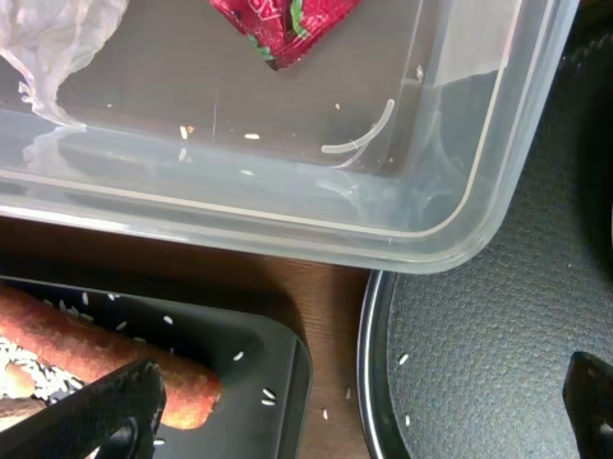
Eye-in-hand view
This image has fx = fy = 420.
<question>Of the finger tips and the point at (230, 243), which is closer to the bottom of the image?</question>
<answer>the finger tips</answer>
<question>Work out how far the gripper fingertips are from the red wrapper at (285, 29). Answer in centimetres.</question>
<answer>14 centimetres</answer>
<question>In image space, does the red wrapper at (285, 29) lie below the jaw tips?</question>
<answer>no</answer>
